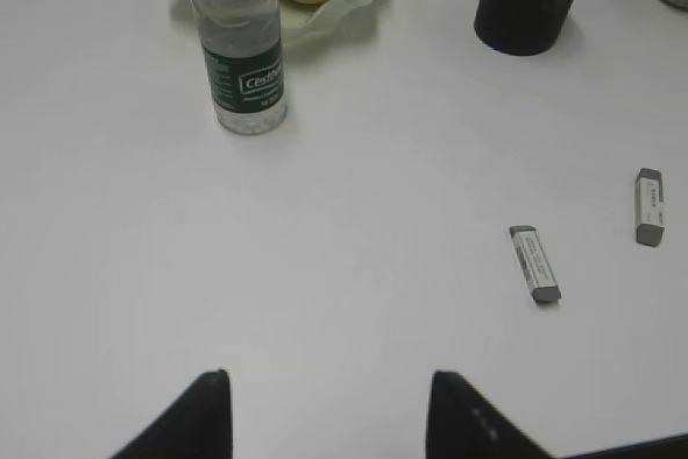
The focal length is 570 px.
Swinging the camera left or right: which one points it more at the grey-white eraser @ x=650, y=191?
A. right
B. left
A
Sorting by position in the frame with the lowest in the image listed first, which of the bottle @ x=239, y=29 or the grey-white eraser comes first?
A. the grey-white eraser
B. the bottle
A
Hauling the bottle @ x=239, y=29 over to the grey-white eraser, which side of the bottle @ x=239, y=29 is the trailing side, right or left?
A. right
B. left
B
Which way must the camera pan, left or right, for the bottle @ x=239, y=29 to arrive at the middle of the frame?
A. left
B. right
A
